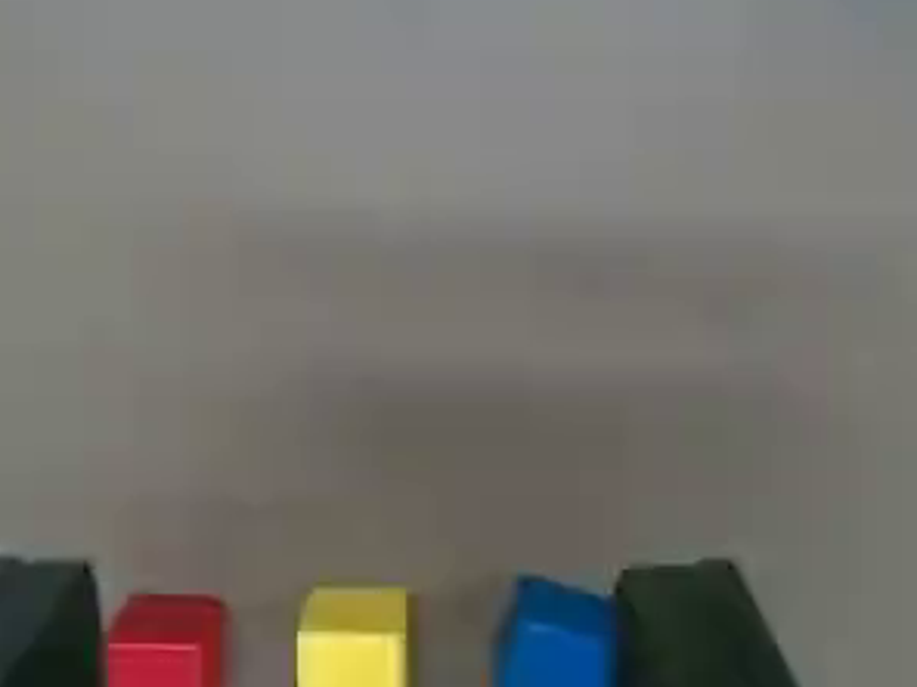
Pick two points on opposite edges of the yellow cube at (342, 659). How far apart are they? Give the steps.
Real span ~ 5.1 cm
Opposite edges: (298, 659), (407, 659)
Apparent span = 407 - 298 = 109 px
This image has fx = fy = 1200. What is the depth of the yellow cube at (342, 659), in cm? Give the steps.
Depth = focal length * real span / apparent span = 1200 * 5.1 / 109 = 56.1 cm
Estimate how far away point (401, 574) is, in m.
0.61
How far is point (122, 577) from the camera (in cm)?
61.3
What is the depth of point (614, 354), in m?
0.58
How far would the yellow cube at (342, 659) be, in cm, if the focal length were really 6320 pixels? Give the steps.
Depth = focal length * real span / apparent span = 6320 * 5.1 / 109 = 295.7 cm
